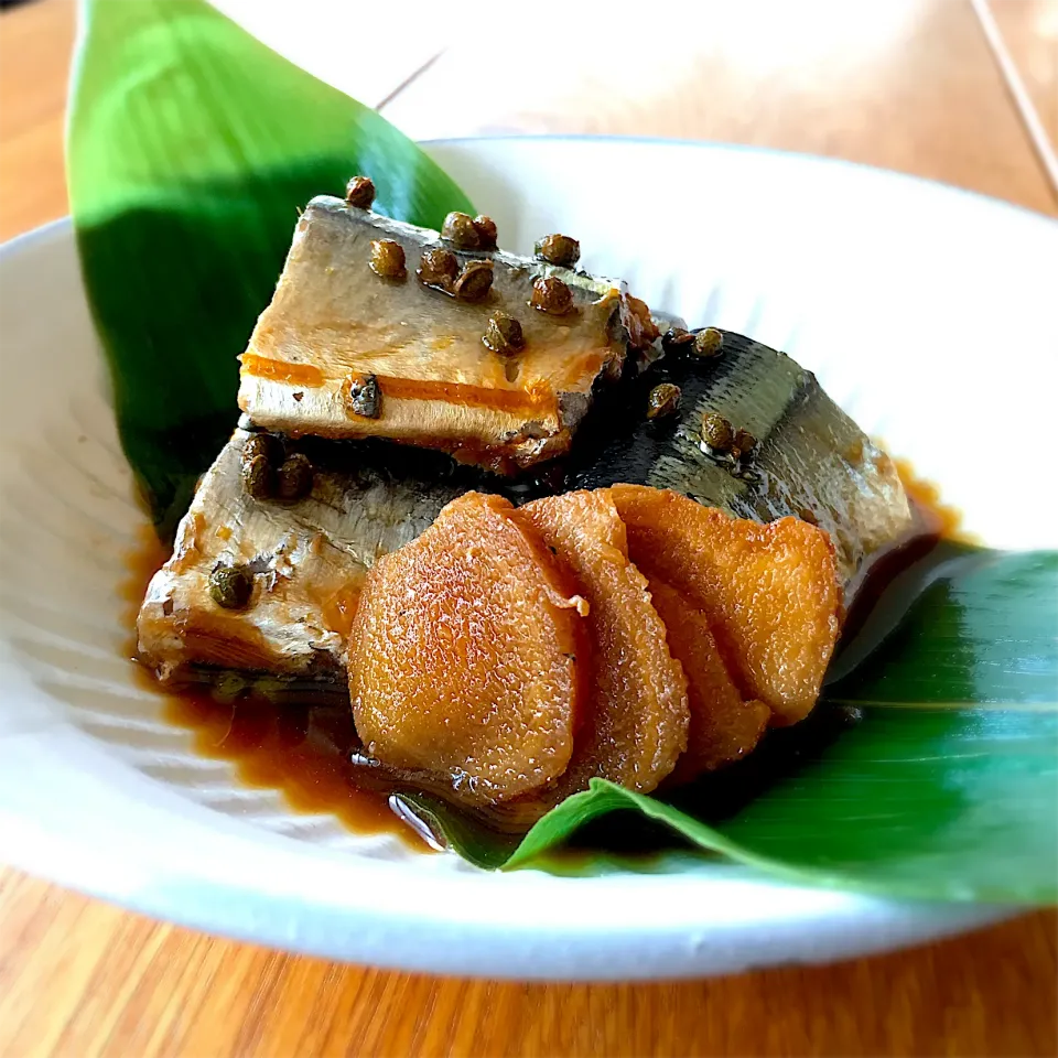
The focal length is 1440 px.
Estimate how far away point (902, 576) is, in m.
0.202
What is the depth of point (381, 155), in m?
0.229
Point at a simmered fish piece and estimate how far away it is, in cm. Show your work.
Position in the image: (431, 342)
Edge pixels: (259, 325), (646, 342)
Span in the image = sqrt((646 - 259)^2 + (342 - 325)^2) = 387 px
Actual span: about 4.9 cm
Depth = focal length * actual span / span in the image = 1440 * 4.9 / 387 = 18.2 cm
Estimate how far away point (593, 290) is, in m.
0.188
